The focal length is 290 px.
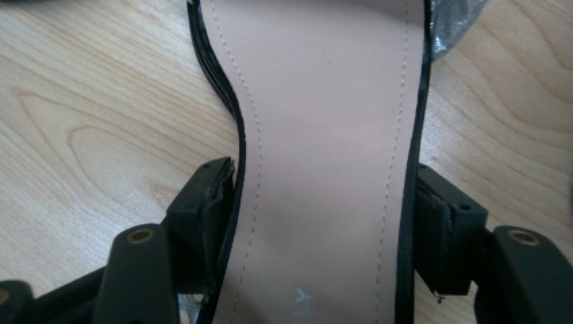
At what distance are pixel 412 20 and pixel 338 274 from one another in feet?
0.265

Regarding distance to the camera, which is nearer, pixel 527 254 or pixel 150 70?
pixel 527 254

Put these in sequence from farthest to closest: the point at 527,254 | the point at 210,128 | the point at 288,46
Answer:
the point at 210,128, the point at 288,46, the point at 527,254

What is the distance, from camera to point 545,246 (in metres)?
0.060

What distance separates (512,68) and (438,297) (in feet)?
0.290

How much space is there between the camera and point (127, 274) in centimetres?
5.3

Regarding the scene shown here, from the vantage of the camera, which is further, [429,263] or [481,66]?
[481,66]

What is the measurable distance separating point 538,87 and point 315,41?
8.4 centimetres

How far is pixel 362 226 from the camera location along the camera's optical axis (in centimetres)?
7.5

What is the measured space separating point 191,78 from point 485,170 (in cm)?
11.7

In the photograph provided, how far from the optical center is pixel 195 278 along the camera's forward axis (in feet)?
0.232

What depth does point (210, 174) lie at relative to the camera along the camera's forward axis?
8.3 centimetres

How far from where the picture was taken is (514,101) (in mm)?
107

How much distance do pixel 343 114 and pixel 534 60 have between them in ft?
0.275

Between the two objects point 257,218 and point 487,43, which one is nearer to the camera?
point 257,218

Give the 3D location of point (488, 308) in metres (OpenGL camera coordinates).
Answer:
(0.044, -0.032, -0.063)

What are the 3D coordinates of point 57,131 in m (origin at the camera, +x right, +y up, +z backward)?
(-0.093, 0.012, -0.119)

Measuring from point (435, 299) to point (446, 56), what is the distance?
3.53 inches

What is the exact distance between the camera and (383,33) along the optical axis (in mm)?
95

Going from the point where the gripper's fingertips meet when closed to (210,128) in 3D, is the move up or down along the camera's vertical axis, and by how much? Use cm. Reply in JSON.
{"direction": "up", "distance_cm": 1.9}

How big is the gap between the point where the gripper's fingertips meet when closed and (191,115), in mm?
52

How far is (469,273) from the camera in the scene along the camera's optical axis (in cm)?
7.0

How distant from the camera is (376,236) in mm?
75

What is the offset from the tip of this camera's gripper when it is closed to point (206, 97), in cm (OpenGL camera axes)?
(-4.0, 3.2, -0.3)

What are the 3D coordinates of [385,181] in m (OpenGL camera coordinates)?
(0.026, -0.005, -0.077)

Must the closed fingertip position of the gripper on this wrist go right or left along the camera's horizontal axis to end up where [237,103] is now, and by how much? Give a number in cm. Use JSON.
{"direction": "left", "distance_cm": 2.3}

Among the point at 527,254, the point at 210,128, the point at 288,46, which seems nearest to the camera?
the point at 527,254
